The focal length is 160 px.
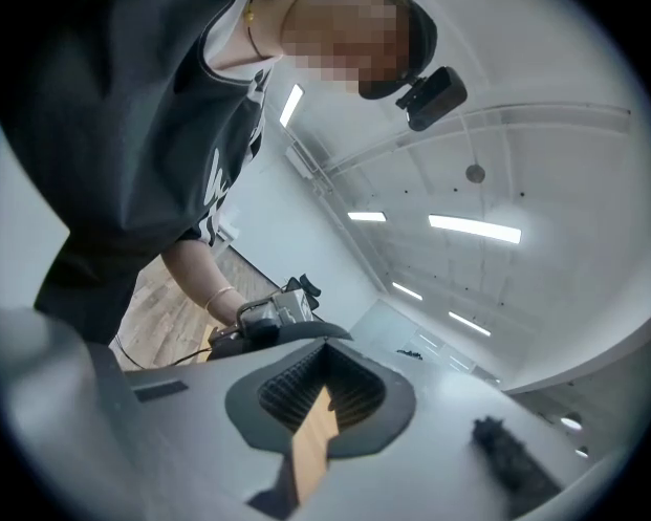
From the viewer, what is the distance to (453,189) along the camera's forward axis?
2.108 metres

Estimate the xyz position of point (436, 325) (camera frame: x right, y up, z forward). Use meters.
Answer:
(3.888, -2.296, 4.612)

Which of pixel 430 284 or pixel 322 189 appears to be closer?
pixel 322 189

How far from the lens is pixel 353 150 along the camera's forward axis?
2877mm

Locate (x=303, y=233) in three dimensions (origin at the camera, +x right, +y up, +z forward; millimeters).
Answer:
(-693, 856, 4874)

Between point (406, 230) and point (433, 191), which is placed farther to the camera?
point (406, 230)

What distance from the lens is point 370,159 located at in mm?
2757

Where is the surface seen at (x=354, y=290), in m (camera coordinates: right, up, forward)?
(1.216, -1.266, 6.402)

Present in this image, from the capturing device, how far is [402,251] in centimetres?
492.1

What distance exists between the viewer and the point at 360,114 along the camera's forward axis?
6.876 feet

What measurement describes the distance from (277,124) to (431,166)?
4105 mm

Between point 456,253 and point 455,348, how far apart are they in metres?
3.322

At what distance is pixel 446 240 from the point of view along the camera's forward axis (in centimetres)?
310.5

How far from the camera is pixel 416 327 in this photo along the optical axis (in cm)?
506.6

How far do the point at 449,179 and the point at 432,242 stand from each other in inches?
73.01

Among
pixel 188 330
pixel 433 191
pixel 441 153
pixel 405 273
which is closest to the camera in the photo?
pixel 188 330

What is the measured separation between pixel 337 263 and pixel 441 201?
3.897 m

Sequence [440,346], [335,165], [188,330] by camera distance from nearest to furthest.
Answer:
[188,330], [335,165], [440,346]

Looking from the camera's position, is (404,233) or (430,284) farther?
(430,284)

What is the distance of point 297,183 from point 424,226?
3.681 metres

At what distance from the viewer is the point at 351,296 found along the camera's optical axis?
6.396 metres

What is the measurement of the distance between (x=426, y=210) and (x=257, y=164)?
14.546 feet

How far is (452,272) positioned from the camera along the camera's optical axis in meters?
3.633
